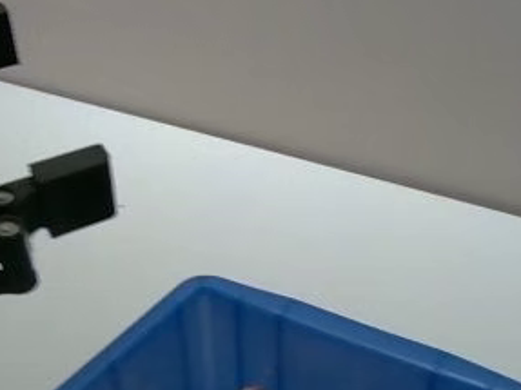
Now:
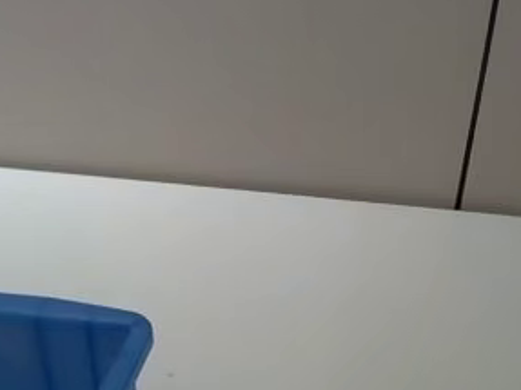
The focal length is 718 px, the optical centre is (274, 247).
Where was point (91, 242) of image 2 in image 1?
[450, 275]
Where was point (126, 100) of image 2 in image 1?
[506, 128]
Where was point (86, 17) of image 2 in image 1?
[484, 38]
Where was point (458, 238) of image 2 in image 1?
out of view
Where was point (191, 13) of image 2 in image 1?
out of view
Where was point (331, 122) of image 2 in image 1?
out of view
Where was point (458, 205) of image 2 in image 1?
out of view
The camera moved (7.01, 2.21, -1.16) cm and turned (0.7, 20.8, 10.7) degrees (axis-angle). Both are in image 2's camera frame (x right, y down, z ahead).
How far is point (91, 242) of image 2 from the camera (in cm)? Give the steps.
Match in image 1: (450, 275)
Lens distortion: small
With the camera's turn undone = (450, 275) rotated by (-0.7, -20.8, -10.7) degrees = (190, 275)
Disparity in x = 190 - 91 = 99 px
Pixels from centre = 190 - 274 = -84 px
Depth = (focal length * move right - pixels from centre * move ahead) / disparity = (718 * 7.01 - (-84) * (-1.16)) / 99 = (5033.18 - 97.44) / 99 = 4935.74 / 99 = 49.9 cm
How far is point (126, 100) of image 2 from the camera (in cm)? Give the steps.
Match in image 1: (506, 128)
Lens distortion: small
With the camera's turn undone = (506, 128) rotated by (-0.7, -20.8, -10.7) degrees = (215, 126)
Disparity in x = 215 - 126 = 89 px
Pixels from centre = 215 - 274 = -59 px
Depth = (focal length * move right - pixels from centre * move ahead) / disparity = (718 * 7.01 - (-59) * (-1.16)) / 89 = (5033.18 - 68.44) / 89 = 4964.74 / 89 = 55.8 cm
